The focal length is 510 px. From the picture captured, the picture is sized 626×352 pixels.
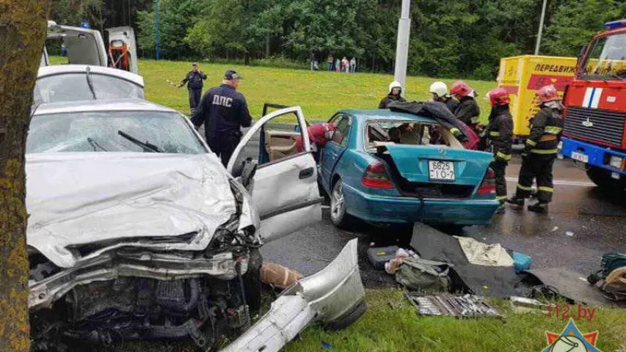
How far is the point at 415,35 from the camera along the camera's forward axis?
47.4 m

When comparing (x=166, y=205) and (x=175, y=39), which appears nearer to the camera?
(x=166, y=205)

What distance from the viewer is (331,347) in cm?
327

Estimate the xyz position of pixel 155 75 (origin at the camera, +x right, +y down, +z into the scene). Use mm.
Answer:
(-8563, -5477, 27594)

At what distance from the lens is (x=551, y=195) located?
7074 mm

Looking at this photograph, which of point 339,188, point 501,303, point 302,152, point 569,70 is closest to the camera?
point 501,303

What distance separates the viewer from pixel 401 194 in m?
5.14

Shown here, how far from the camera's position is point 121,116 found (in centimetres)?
450

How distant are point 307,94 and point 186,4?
29.9 m

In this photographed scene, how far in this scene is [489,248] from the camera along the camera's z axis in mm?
4855

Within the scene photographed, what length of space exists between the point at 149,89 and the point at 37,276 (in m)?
20.1

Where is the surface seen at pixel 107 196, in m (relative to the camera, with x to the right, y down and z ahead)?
(-1.29, 0.13, 3.19)

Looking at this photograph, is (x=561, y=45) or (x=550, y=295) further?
(x=561, y=45)

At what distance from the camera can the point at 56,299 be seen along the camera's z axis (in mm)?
2516

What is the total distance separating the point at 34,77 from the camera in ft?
6.31

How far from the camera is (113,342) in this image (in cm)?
306

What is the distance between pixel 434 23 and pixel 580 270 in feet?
149

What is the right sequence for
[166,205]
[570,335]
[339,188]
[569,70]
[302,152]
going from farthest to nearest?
[569,70], [339,188], [302,152], [166,205], [570,335]

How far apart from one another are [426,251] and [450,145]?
6.78 ft

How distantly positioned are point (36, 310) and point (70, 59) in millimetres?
11150

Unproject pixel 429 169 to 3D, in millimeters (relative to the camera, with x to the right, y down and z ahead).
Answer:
(1165, -70, 5078)

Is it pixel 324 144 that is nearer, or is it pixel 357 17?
pixel 324 144

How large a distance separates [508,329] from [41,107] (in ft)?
14.1
